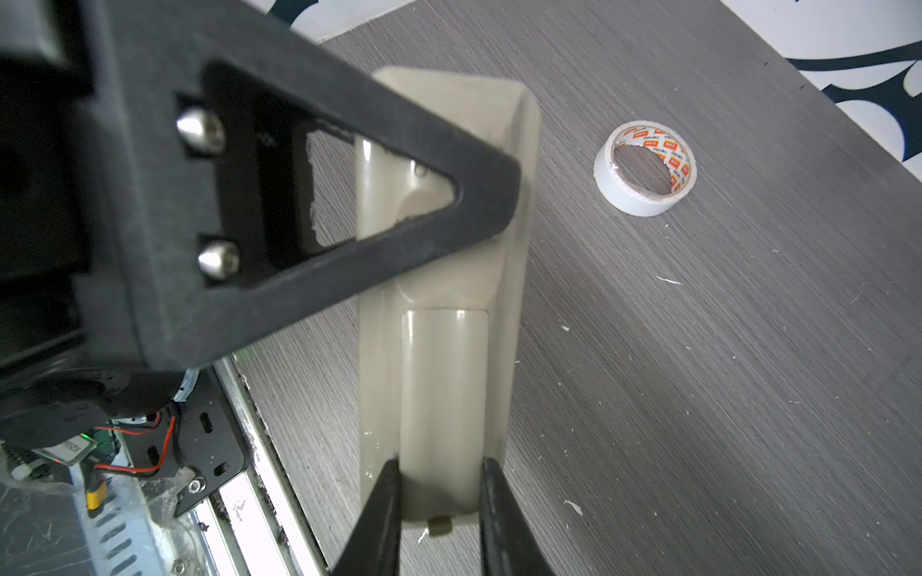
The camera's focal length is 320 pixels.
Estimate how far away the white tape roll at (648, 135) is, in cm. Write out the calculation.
True span ~ 9.7 cm
Edge pixels: (613, 204), (676, 134)
Apparent span = sqrt((676 - 613)**2 + (204 - 134)**2) = 94 px
Distance from the camera = focal length * true span / apparent span = 320 * 9.7 / 94 = 33.0 cm
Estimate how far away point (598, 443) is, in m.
0.271
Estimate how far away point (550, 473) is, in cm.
26.3
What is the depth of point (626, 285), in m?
0.312
